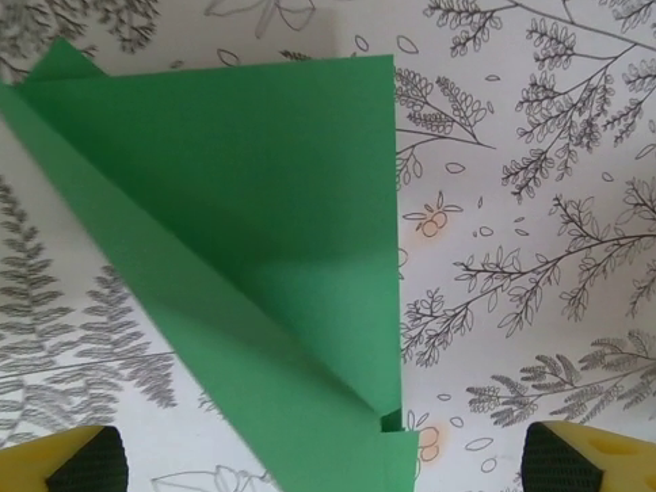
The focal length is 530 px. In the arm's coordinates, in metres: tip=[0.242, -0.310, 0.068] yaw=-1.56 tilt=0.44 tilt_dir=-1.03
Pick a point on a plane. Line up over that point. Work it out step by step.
Plane: at (269, 266)
Spot straight below the gripper: (253, 349)
Gap right in the image ≈ 0.003 m
Gap up in the image ≈ 0.023 m
Image right, in the arm's axes = (cos(yaw), sin(yaw)) = (cos(-1.56), sin(-1.56)) = (0.011, -1.000)
Image up, in the arm's axes = (-sin(yaw), cos(yaw)) = (1.000, 0.011)
Move = gap right · image right + gap up · image up = 0.003 · (0.011, -1.000) + 0.023 · (1.000, 0.011) = (0.023, -0.003) m
New position = tip + move = (0.242, -0.310) + (0.023, -0.003) = (0.265, -0.313) m
Distance to move = √(0.023² + (-0.003)²) = 0.023 m
Already lined up (within 0.02 m)? 0.023 ≥ 0.02, so no
